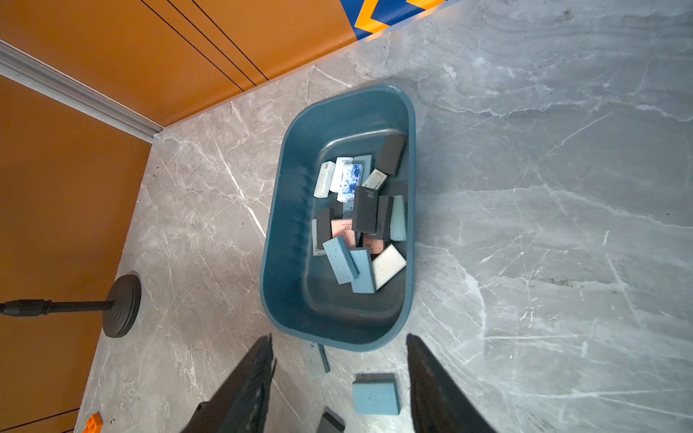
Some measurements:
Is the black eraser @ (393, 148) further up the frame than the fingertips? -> Yes
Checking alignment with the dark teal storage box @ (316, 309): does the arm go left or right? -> Left
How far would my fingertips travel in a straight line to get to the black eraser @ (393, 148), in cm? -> 23.9 cm
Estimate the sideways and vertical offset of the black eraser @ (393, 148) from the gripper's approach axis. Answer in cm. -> Right: 6.3 cm, up: 2.1 cm
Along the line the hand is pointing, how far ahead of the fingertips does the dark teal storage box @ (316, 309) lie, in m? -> 0.150 m
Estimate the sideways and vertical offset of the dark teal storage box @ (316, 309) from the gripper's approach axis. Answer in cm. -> Left: 2.9 cm, down: 14.0 cm
